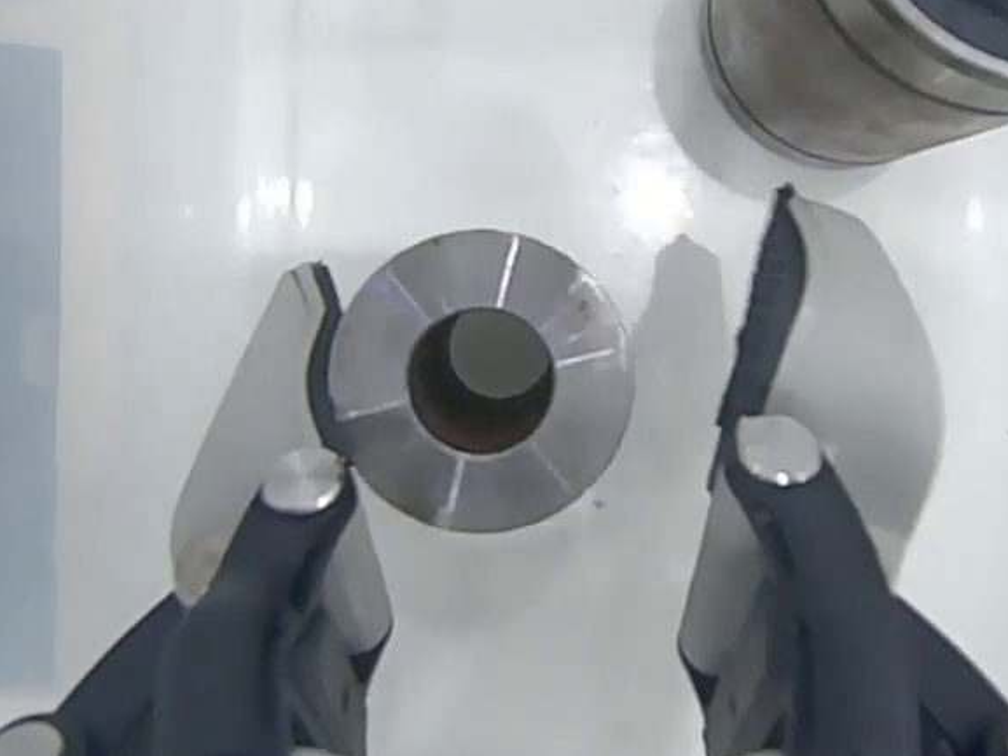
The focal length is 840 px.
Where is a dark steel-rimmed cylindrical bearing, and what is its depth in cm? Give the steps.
Location: (481, 369)
Edge pixels: (458, 232), (501, 529)
Apparent size = √((501 − 458)² + (529 − 232)²) = 300 px
True size ≈ 3.7 cm
Distance = focal length × true size ÷ apparent size = 840 × 3.7 ÷ 300 = 10.4 cm
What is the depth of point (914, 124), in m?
0.11
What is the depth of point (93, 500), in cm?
15.3
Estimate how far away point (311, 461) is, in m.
0.09
